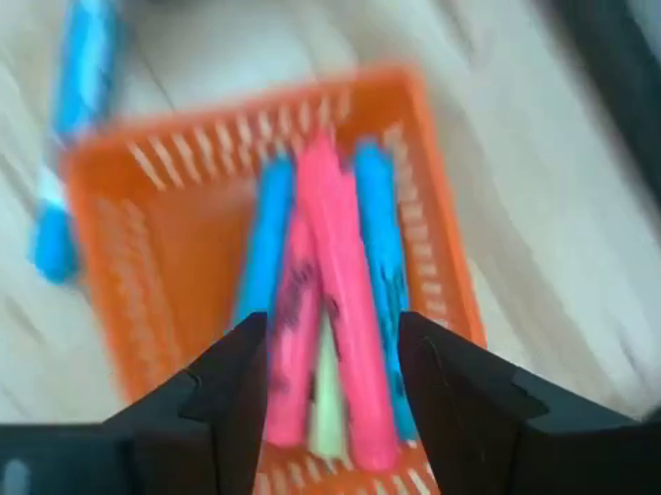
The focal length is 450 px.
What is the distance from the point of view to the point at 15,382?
0.168 meters

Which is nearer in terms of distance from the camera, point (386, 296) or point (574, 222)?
point (386, 296)

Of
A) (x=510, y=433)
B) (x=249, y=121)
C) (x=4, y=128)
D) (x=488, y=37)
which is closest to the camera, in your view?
(x=510, y=433)

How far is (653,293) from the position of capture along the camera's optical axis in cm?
23.5

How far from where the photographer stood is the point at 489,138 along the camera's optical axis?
21.4cm

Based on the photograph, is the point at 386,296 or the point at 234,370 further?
the point at 386,296

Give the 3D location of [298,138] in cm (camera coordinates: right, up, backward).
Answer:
(-1.2, 4.0, -16.4)

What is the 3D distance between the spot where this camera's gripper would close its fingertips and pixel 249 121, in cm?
7.2

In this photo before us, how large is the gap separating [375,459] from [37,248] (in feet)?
0.496

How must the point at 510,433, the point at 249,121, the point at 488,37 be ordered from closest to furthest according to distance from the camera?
the point at 510,433, the point at 249,121, the point at 488,37

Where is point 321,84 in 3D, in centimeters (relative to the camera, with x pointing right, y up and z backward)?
(-0.3, 5.0, -13.8)

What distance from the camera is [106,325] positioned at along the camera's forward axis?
12.5cm

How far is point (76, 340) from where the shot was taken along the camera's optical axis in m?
0.174

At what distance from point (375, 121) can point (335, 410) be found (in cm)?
11.1

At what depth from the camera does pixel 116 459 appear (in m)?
0.036

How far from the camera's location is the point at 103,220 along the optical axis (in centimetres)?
13.6

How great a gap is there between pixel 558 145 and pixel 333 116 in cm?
12.6

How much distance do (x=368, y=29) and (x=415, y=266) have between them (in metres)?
0.109

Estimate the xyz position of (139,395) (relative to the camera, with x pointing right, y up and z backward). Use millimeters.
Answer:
(-59, -45, -132)

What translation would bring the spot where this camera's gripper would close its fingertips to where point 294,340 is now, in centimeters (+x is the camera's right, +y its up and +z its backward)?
(-1.5, -1.6, -5.9)

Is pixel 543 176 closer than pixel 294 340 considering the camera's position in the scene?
No

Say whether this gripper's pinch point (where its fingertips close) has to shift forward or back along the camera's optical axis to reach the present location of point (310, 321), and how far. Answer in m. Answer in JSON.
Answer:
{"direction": "forward", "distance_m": 0.060}

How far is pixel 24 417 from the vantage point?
0.555 ft

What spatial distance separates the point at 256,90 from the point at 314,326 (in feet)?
0.336

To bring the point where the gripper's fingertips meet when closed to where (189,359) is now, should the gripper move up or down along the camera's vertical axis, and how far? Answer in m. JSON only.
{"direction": "down", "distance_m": 0.028}

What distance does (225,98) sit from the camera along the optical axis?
0.611ft

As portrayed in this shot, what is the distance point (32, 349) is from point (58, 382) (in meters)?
0.017
